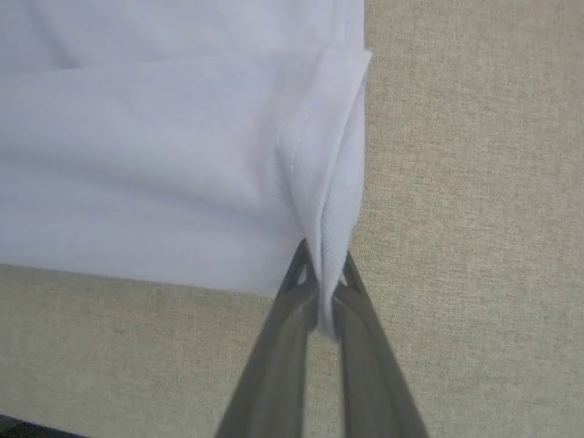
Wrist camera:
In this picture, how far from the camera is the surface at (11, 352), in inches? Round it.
7 inches
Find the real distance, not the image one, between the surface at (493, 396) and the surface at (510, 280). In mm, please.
64 millimeters
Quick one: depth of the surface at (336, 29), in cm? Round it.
16 centimeters
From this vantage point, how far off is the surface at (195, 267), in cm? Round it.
16 centimeters
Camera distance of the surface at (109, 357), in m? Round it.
0.16 meters
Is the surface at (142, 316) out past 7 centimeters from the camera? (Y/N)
Y
